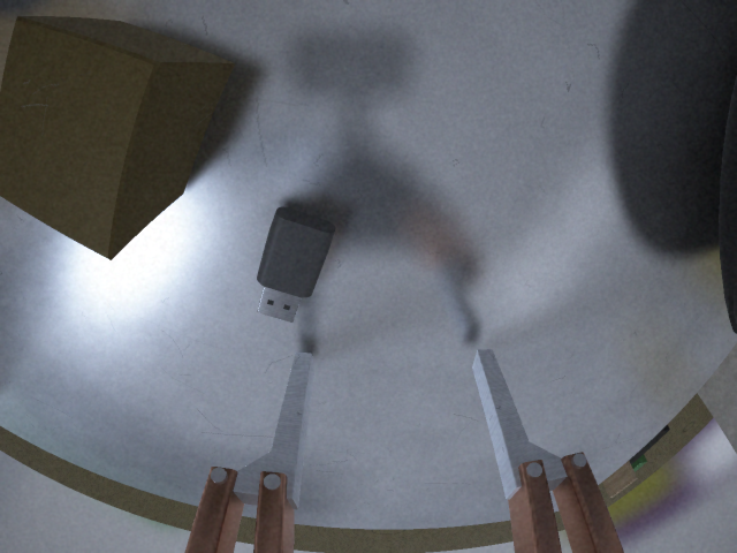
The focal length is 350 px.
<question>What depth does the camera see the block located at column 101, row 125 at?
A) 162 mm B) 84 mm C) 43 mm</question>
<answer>C)</answer>
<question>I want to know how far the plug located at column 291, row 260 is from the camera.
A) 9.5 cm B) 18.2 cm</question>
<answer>A)</answer>
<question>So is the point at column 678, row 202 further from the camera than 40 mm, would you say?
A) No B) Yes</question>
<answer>B)</answer>
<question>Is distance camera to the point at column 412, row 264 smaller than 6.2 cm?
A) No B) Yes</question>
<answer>A)</answer>
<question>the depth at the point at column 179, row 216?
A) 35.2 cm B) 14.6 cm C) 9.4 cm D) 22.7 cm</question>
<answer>C)</answer>
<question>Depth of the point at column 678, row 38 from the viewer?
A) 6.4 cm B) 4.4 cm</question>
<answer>A)</answer>
